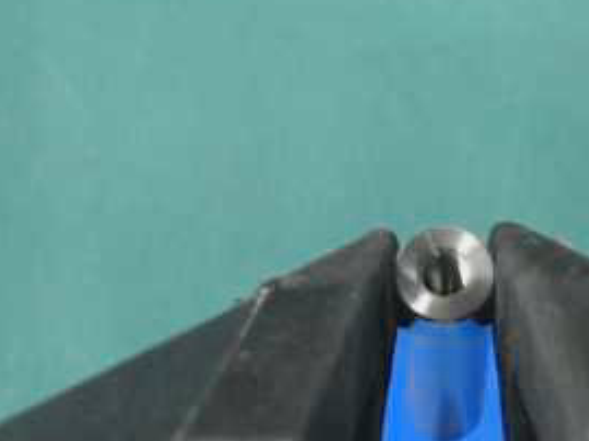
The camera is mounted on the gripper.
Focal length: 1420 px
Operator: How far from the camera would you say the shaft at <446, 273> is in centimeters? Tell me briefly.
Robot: It's about 15.9 centimeters away.
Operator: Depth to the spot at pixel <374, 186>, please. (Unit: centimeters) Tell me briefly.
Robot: It's 26.7 centimeters away.
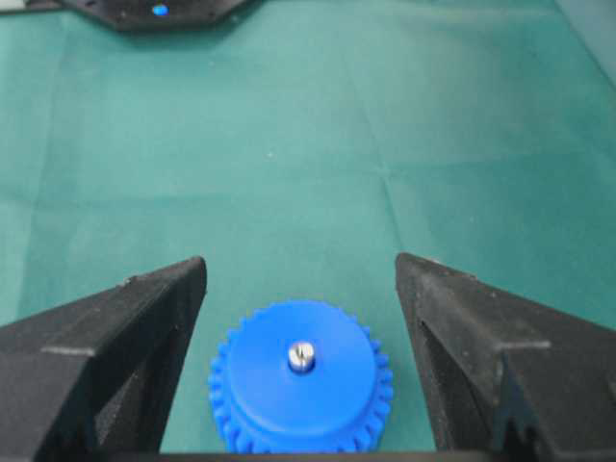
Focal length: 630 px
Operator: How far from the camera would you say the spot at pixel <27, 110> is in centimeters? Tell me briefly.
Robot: It's about 46.7 centimeters away.
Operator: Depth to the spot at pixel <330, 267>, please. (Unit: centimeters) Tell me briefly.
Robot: It's 38.2 centimeters away.
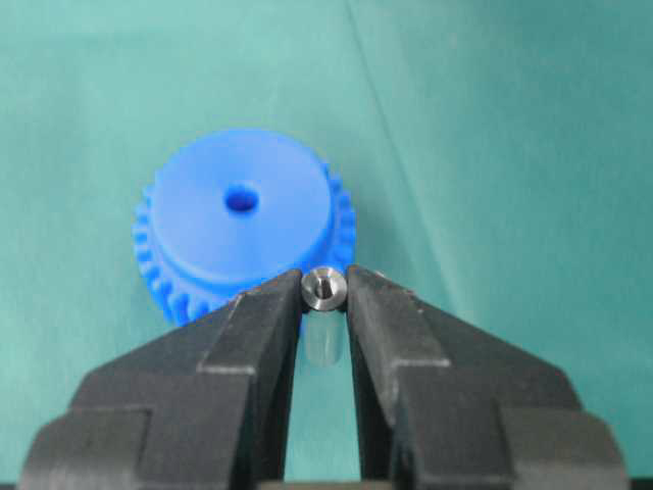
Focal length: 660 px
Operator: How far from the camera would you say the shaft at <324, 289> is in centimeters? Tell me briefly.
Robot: It's about 15.9 centimeters away.
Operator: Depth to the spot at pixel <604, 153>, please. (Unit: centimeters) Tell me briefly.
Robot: It's 30.8 centimeters away.
